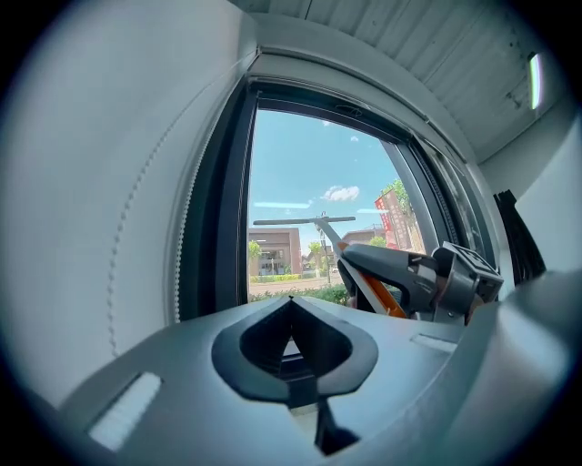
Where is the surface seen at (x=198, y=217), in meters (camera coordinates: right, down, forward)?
(-0.114, -0.017, 0.152)

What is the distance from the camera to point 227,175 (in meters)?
0.206

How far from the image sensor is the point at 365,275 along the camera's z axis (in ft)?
0.404

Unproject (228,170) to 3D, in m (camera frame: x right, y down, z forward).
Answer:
(-0.105, -0.100, 0.209)

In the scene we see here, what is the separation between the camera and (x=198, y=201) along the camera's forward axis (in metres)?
0.157

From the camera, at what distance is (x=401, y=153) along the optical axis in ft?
1.837

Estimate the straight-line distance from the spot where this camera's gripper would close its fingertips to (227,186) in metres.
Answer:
0.186

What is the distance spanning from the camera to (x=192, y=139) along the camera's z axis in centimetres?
14.6

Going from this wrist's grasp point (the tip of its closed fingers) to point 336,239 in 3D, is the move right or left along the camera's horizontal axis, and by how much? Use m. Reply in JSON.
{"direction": "right", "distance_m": 0.054}

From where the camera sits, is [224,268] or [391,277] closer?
[391,277]

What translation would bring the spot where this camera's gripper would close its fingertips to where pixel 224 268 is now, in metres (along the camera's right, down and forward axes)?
(-0.093, -0.004, 0.052)

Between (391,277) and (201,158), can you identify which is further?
(201,158)

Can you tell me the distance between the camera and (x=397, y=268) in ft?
0.337

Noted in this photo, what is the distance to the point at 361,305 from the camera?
11.8 cm

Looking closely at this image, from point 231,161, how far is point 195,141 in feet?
0.231

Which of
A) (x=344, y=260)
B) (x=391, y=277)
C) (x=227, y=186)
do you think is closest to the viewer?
(x=391, y=277)

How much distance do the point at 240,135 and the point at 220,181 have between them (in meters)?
0.130

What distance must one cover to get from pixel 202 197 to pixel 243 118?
0.245 metres

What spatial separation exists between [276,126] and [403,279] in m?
0.568

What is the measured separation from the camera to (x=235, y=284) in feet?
0.528

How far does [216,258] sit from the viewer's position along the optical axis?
16.3 centimetres

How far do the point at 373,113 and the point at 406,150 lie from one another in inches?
10.89

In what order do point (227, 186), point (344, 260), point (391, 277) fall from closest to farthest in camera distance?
1. point (391, 277)
2. point (344, 260)
3. point (227, 186)

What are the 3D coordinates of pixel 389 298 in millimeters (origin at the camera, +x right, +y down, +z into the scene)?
(88, 62, 101)

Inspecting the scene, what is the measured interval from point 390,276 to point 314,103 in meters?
0.570
